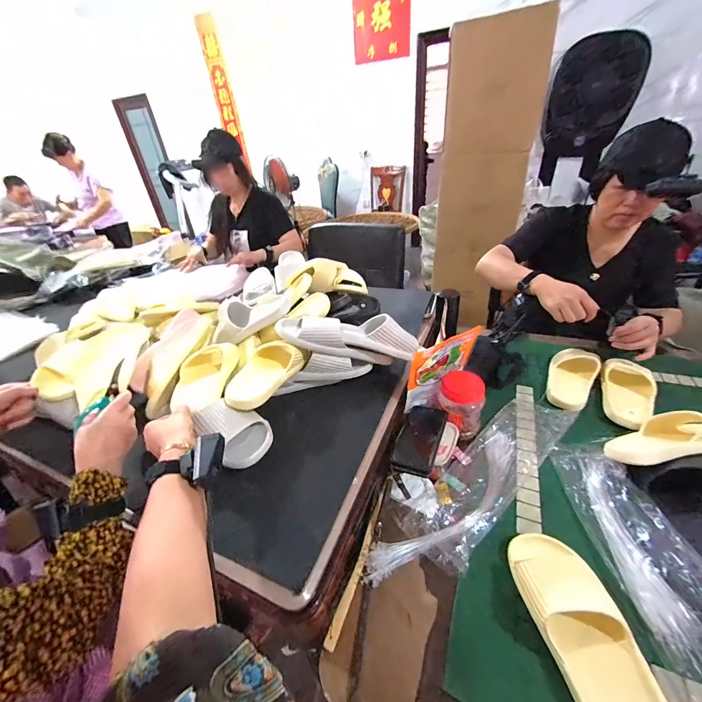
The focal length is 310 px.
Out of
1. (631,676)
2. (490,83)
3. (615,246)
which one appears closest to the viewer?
(631,676)

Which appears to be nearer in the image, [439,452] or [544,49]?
[439,452]

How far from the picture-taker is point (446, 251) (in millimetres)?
2074

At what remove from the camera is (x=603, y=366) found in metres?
0.810

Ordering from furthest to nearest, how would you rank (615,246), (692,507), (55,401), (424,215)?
(424,215) → (615,246) → (55,401) → (692,507)

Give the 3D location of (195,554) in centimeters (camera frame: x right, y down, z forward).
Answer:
(-15.6, 20.3, 31.2)

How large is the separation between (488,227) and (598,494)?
1.681 metres

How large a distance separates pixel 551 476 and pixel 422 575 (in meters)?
0.318

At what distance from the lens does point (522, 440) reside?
68.9 cm

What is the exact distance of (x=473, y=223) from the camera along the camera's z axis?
189.2cm

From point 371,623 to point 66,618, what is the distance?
0.391 m

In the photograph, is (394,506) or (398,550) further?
(394,506)

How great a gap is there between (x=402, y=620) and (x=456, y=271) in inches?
78.44

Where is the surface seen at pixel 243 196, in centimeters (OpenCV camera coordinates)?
(-51.0, -73.7, 149.1)

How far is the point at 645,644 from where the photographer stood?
1.346 feet

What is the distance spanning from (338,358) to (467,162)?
5.294ft

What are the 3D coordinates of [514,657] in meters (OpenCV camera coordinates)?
(0.208, 0.390, 0.399)

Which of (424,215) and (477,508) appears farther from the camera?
(424,215)

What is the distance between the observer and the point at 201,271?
4.490 feet

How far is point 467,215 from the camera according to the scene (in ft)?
6.170

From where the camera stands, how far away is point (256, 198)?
1521 mm

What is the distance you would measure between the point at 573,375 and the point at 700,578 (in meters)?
0.470

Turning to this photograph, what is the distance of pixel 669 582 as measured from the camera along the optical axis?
1.382 feet
